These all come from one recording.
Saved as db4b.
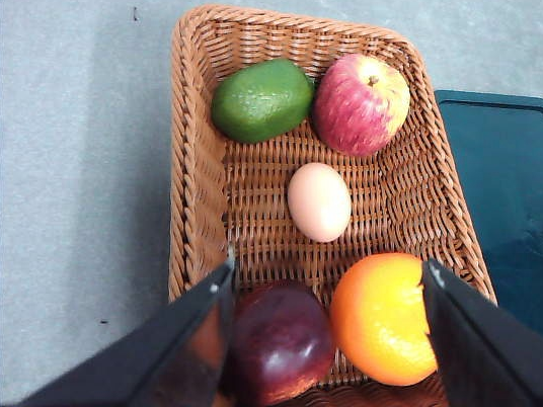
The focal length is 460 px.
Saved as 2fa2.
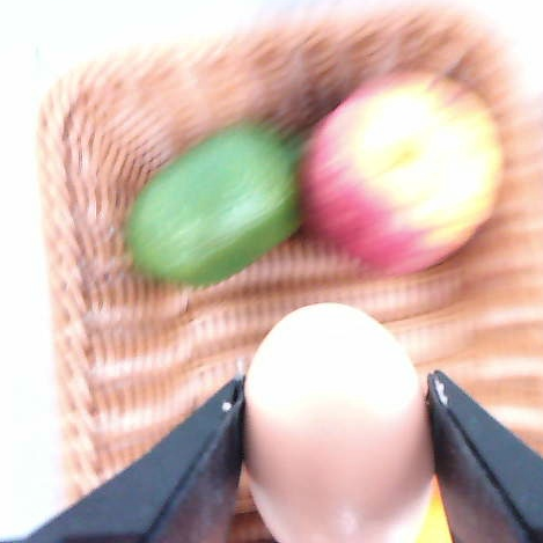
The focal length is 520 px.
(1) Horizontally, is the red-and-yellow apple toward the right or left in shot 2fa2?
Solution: right
